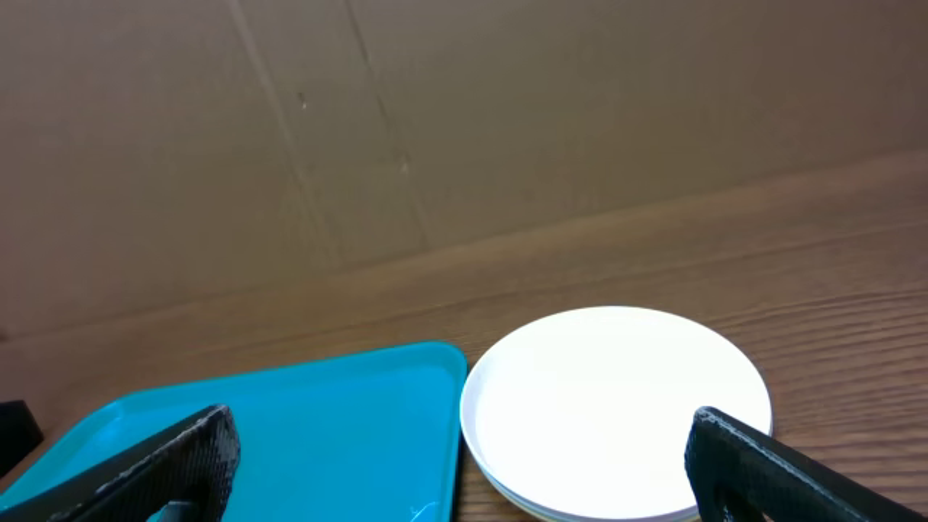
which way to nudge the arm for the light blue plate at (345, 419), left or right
left
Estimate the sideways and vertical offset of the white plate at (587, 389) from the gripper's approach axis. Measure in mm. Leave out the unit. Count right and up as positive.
(+91, -155)
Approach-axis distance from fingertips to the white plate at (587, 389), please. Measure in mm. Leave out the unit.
198
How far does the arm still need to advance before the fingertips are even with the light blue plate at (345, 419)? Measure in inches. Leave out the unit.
9.0
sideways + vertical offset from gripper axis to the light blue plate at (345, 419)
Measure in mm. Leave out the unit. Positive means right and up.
(-97, -214)
